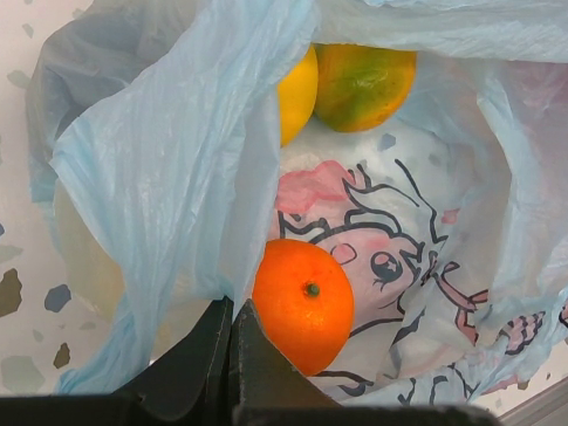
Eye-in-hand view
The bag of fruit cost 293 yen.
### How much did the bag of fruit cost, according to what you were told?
The bag of fruit cost 293 yen.

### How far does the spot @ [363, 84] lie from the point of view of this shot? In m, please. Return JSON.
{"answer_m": 0.27}

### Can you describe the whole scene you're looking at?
I'm looking into an open, pale blue plastic bag with a cartoon-like drawing in black and pink on it. There is a bright orange fruit with a small green stem end near my gripper, and a yellow fruit and a greenish-yellow one sit further up, partly covered by the bag. The bag rests on a pale speckled surface.

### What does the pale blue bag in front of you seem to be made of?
It seems to be made of thin, crinkly plastic.

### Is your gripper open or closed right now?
My gripper looks closed or very nearly closed, with its dark fingers close together.

